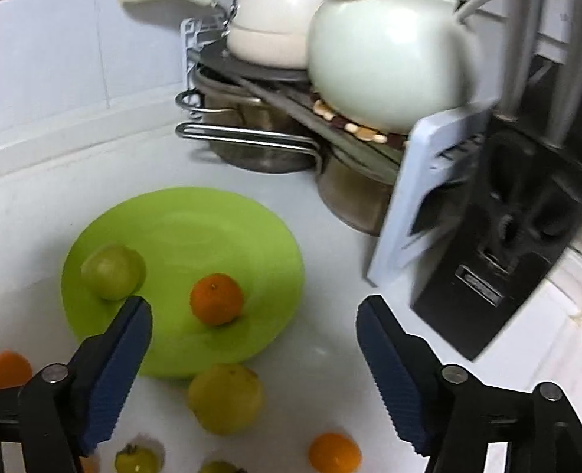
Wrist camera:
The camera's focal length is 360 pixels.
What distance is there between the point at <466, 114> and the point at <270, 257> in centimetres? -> 21.3
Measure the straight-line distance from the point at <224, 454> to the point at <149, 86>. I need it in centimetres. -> 50.3
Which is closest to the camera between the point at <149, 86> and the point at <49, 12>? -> point at <49, 12>
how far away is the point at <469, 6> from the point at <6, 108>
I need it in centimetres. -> 55.6
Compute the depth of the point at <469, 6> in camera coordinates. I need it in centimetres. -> 20.1
